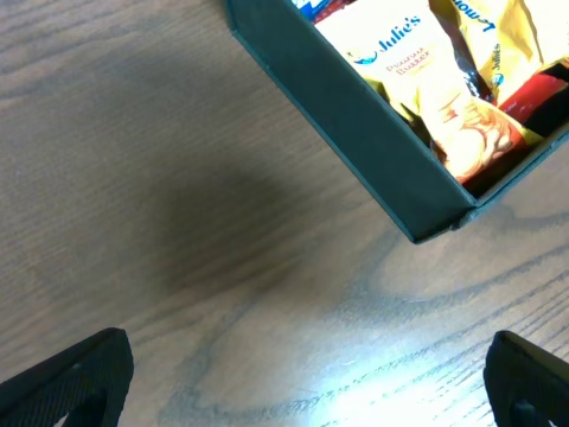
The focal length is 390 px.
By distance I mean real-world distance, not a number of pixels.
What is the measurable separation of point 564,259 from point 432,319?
8.7 cm

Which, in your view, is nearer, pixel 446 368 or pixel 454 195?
pixel 454 195

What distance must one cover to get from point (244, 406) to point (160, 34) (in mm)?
234

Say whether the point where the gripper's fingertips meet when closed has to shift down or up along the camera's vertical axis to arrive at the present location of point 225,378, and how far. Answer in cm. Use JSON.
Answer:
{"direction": "down", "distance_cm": 5.5}

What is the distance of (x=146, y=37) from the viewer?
258 mm

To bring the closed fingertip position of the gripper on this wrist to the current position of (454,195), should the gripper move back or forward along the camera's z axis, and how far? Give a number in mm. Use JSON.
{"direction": "forward", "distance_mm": 46}

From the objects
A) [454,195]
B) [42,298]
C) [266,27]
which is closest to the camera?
[454,195]

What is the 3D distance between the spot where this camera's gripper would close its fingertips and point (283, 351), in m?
0.123

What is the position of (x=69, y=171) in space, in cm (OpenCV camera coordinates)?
(-13.0, -2.5, 24.0)

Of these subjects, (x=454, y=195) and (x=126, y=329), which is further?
(x=126, y=329)

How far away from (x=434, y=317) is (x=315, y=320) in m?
0.066

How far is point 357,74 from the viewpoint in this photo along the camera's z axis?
0.497 ft

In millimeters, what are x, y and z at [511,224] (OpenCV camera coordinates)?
(134, 7, 219)

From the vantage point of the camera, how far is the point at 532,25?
20.2 cm

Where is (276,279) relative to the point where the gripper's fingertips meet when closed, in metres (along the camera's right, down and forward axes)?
(-0.008, 0.003, 0.124)

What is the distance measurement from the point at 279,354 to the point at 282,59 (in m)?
0.162

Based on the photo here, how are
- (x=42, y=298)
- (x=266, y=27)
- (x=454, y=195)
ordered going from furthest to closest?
(x=42, y=298) > (x=266, y=27) > (x=454, y=195)

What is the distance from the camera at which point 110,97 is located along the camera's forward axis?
24.9 centimetres

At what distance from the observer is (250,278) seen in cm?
22.0

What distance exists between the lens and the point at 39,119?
0.249 m

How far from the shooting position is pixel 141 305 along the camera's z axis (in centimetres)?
22.0

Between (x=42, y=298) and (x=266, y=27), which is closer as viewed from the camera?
(x=266, y=27)

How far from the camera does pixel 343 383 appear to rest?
205 millimetres

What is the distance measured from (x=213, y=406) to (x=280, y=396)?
36 millimetres

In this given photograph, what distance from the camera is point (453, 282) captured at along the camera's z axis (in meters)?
0.214

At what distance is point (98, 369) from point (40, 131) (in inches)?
8.45

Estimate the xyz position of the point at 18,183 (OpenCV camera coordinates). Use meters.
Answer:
(-0.161, -0.018, 0.240)
